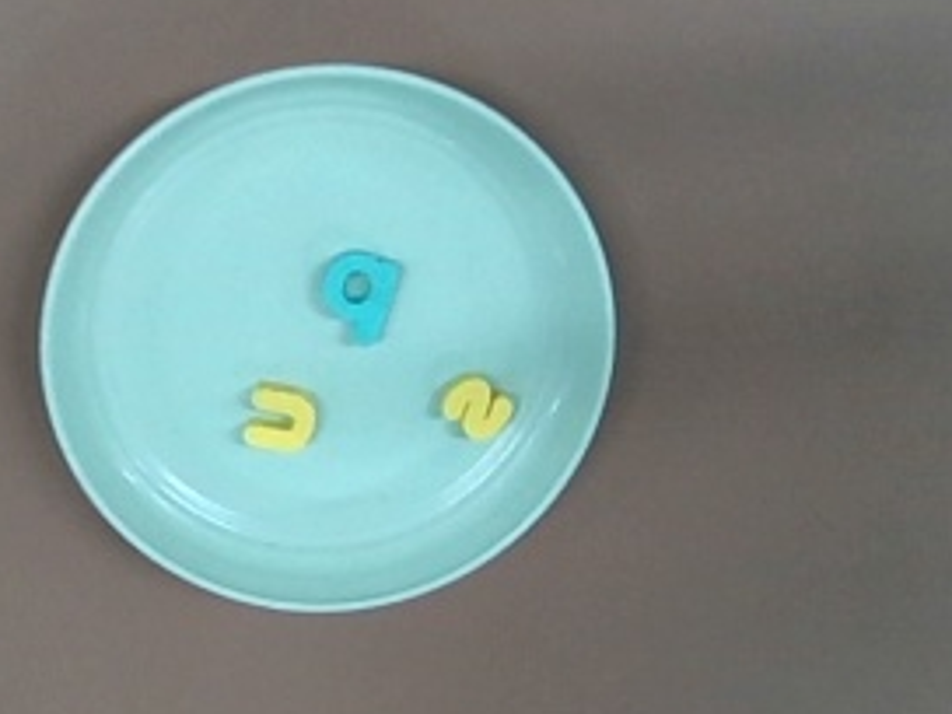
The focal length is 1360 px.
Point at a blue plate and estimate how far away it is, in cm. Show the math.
Position in the image: (334, 320)
Endpoints: (43, 339), (614, 339)
Size in pixels = 614 - 43 = 571 px
True size: about 19.8 cm
Depth = focal length * true size / size in pixels = 1360 * 19.8 / 571 = 47.2 cm
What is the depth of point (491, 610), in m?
0.532
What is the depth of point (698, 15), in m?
0.463
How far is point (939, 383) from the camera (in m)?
0.513
